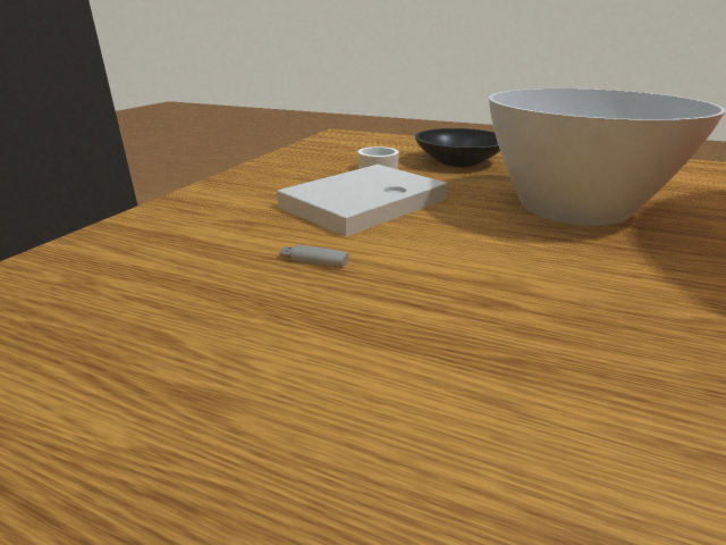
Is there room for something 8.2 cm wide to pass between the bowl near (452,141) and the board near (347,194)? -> nope
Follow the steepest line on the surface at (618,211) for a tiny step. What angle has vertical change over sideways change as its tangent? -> 60°
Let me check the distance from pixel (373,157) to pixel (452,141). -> 10.3 cm
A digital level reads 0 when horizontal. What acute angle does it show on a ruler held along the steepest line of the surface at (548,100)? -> 75°
